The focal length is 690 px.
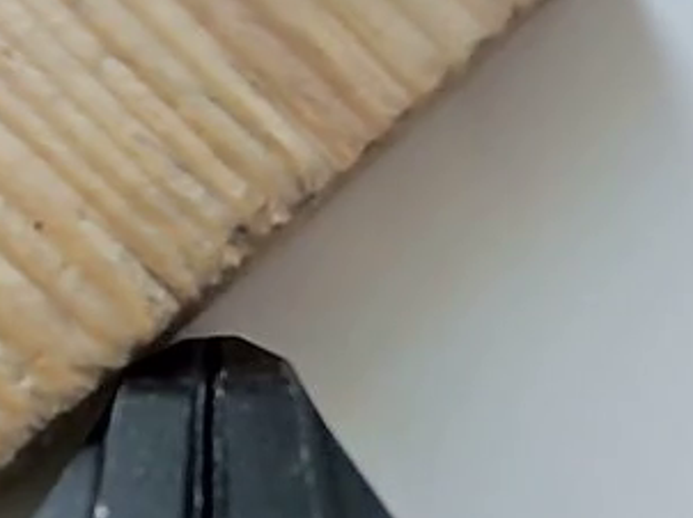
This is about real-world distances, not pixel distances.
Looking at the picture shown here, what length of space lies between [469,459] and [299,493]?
0.119ft

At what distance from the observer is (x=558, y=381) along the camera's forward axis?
10.1cm

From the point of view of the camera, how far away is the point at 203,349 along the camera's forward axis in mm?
85

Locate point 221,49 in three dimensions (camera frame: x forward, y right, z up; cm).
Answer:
(8.0, -1.4, 2.4)

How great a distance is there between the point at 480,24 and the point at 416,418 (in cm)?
4.9

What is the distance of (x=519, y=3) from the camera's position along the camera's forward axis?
90mm

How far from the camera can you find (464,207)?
0.339 ft

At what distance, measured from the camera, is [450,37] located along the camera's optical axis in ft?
0.287

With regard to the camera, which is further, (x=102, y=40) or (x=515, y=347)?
(x=515, y=347)

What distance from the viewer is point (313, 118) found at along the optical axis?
0.081 metres

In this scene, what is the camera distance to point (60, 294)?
0.069 metres

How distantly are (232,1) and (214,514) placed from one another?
2.25 inches

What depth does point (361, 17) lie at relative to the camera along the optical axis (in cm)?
8.5

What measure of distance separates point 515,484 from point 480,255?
0.031m

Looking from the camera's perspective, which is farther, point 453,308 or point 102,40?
point 453,308

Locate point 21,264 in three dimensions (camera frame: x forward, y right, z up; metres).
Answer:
(0.068, -0.034, 0.000)

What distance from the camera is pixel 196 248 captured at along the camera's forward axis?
0.243 feet

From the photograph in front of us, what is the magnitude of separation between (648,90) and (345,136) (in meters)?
0.058

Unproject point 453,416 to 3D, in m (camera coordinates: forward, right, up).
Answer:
(0.095, 0.014, -0.021)

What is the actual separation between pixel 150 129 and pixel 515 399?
6.0 cm
